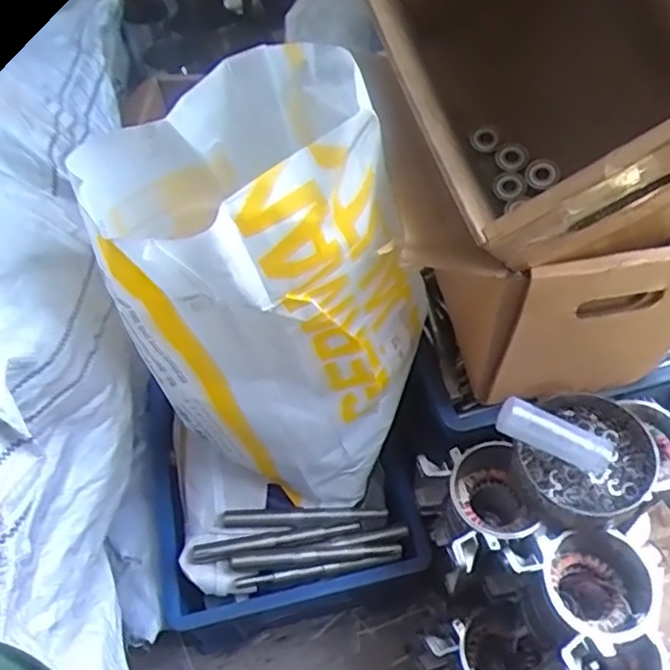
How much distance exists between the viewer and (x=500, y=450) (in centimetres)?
67.2

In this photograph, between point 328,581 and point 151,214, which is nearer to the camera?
point 151,214

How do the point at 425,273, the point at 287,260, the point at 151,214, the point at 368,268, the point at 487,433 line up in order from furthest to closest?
the point at 425,273, the point at 487,433, the point at 151,214, the point at 368,268, the point at 287,260

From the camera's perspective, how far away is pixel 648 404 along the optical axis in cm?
68.5

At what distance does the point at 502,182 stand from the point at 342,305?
7.92 inches

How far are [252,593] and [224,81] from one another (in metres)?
0.53

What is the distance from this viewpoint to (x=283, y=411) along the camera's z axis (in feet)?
2.11

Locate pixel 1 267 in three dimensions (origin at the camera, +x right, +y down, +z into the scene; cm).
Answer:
(-26.9, -5.4, 53.2)

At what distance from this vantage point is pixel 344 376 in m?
0.61

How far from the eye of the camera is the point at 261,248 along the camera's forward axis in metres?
0.47

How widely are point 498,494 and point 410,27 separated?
0.47m

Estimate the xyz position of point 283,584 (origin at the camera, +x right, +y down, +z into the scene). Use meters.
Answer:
(-0.056, 0.273, 0.720)

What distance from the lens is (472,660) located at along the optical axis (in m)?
0.71

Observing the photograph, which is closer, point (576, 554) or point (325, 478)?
point (576, 554)

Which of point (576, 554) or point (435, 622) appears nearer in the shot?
point (576, 554)

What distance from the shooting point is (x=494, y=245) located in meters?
0.47

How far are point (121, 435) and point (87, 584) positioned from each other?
13.3 cm

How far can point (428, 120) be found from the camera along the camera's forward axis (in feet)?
1.56

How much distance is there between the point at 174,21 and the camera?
1388 millimetres

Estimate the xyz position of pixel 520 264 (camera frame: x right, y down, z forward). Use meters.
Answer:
(0.143, -0.055, 0.509)

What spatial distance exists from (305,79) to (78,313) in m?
0.26

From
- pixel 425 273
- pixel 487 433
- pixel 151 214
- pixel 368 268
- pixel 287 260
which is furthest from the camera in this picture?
pixel 425 273

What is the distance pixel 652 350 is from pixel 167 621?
583mm
